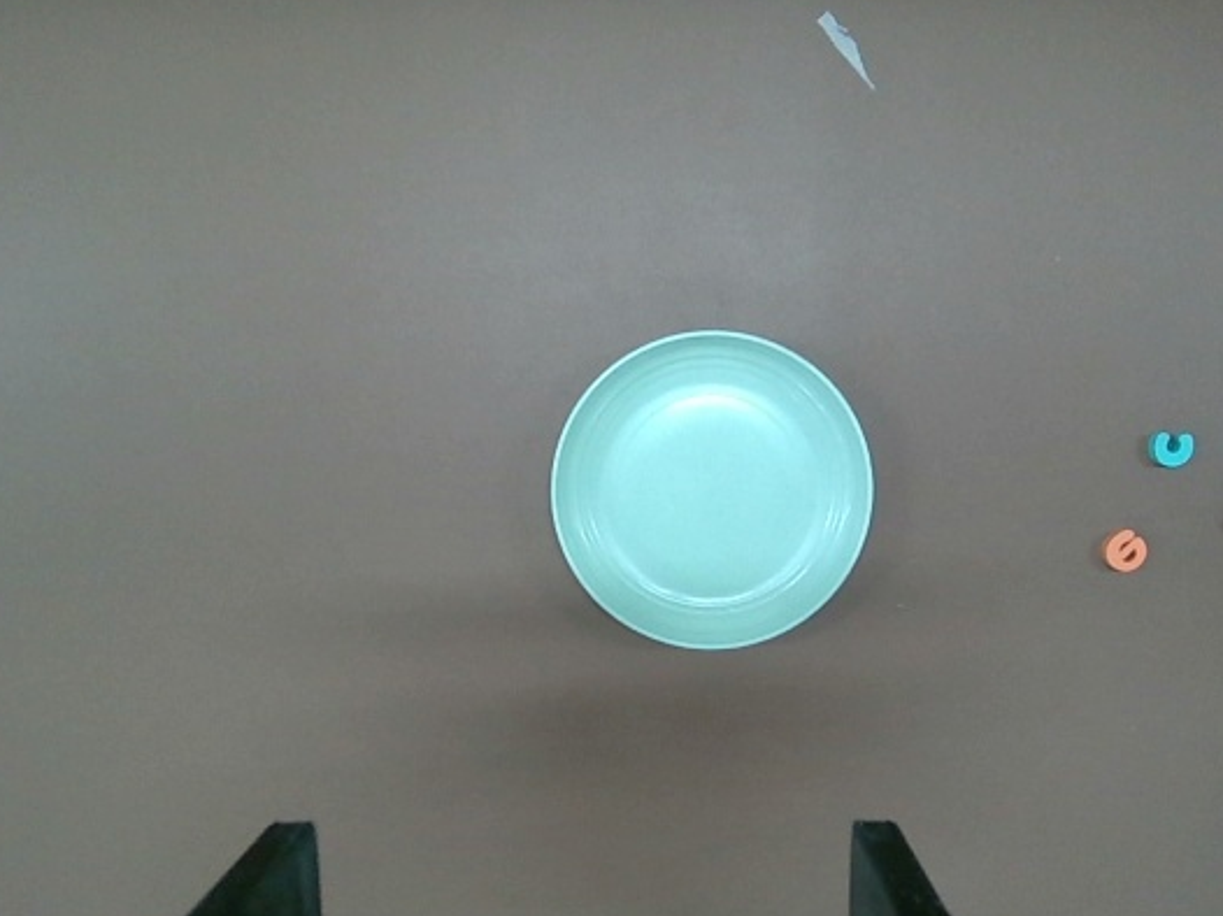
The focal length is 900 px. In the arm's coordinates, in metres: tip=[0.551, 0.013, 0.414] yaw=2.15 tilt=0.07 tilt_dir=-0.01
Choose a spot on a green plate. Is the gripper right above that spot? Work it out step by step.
Green plate: at (712, 489)
Going straight down, the gripper lands at: (652, 505)
Error right in the image ≈ 0.038 m
Error up in the image ≈ 0.009 m
Image right, in the arm's axes = (cos(yaw), sin(yaw)) = (cos(2.15), sin(2.15)) = (-0.547, 0.837)
Image up, in the arm's axes = (-sin(yaw), cos(yaw)) = (-0.837, -0.547)
Move = error right · image right + error up · image up = 0.038 · (-0.547, 0.837) + 0.009 · (-0.837, -0.547) = (-0.028, 0.027) m
Target = tip + move = (0.551, 0.013) + (-0.028, 0.027) = (0.523, 0.040) m
Distance to move = √((-0.028)² + 0.027²) = 0.039 m
Lined up (within 0.02 m)? 0.039 ≥ 0.02, so no
